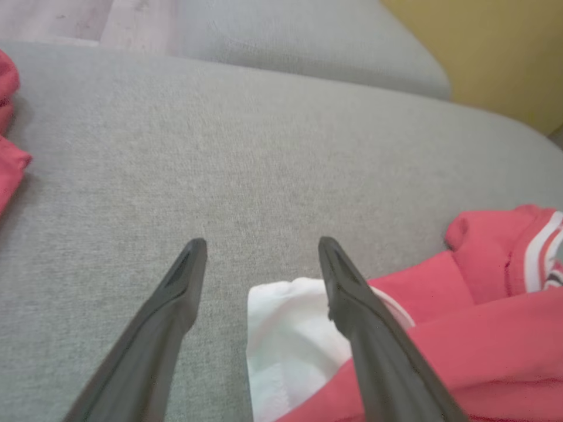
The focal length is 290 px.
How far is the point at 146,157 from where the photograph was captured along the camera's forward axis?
0.628 feet

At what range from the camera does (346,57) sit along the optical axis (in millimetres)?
529

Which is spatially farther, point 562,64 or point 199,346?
point 562,64

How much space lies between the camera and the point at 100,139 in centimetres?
19.0

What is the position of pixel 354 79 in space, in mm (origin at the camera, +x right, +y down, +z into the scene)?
(132, -240, 539)

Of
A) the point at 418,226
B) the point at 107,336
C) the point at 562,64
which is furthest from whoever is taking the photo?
the point at 562,64

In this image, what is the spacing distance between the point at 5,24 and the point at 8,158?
116.8 centimetres

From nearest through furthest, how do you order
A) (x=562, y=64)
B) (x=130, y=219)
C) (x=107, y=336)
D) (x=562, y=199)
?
(x=107, y=336) < (x=130, y=219) < (x=562, y=199) < (x=562, y=64)

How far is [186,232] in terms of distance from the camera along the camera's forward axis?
167 millimetres

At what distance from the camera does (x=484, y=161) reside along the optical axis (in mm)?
346

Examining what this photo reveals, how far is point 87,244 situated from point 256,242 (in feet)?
0.309

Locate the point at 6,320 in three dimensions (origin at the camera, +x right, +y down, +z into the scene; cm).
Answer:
(-12.4, 5.0, 11.5)

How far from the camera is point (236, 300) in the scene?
0.503 feet

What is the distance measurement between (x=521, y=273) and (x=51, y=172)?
0.974 feet

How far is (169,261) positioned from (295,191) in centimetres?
10.2

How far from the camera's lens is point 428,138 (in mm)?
335

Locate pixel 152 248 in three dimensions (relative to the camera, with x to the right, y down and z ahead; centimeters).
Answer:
(-7.2, 2.1, 15.5)

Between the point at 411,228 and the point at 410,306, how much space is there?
0.076m

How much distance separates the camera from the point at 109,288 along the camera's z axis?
0.136 m

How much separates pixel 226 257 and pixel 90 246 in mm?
73

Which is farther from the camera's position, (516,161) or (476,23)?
(476,23)

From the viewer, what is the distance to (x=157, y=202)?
0.173 meters

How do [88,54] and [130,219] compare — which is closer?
[130,219]
